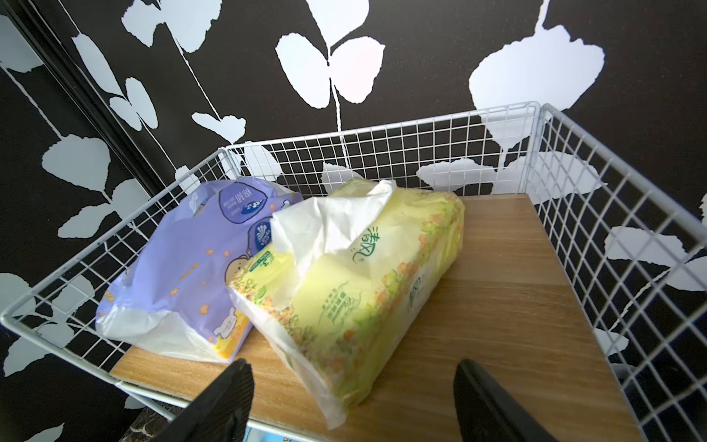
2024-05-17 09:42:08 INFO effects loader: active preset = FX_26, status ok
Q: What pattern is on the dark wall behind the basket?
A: The wall has a pattern of white leaves on thin stems.
Q: Tell me the distance between the camera and the pale yellow pack near (356, 282).
A: approx. 11.4 centimetres
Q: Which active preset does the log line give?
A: The log line gives the active preset as FX_26.
Q: I'm trying to tell which is farther from the camera, the spot at pixel (219, 22) or the spot at pixel (235, 98).
A: the spot at pixel (235, 98)
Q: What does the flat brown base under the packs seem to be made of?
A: It seems to be made of wood or a wood-look board.
Q: Tell me the distance between the camera and the lavender pack near (183, 267).
A: approx. 13.7 centimetres
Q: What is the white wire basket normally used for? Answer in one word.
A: Storage
Q: what depth is the spot at pixel (415, 28) at
A: approx. 24.8 centimetres
